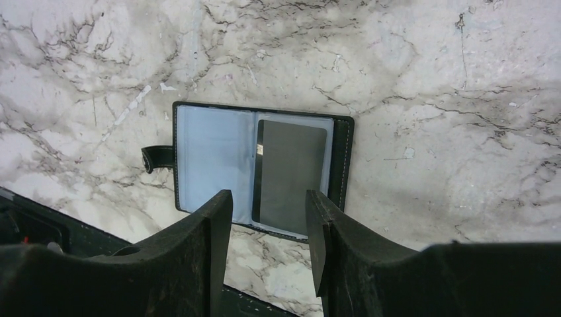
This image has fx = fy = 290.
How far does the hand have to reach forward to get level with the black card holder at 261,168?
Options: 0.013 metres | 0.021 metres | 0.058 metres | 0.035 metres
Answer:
0.058 metres
